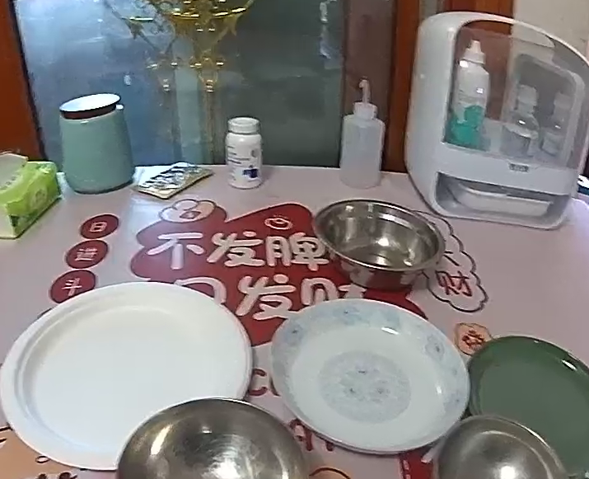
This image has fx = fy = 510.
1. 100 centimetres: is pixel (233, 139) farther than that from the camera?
No.
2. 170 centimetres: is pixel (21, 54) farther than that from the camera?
No.
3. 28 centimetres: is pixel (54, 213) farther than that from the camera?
Yes.
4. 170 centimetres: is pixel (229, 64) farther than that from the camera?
No.
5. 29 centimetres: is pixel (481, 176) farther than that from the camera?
Yes.
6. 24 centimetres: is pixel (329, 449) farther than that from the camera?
Yes.
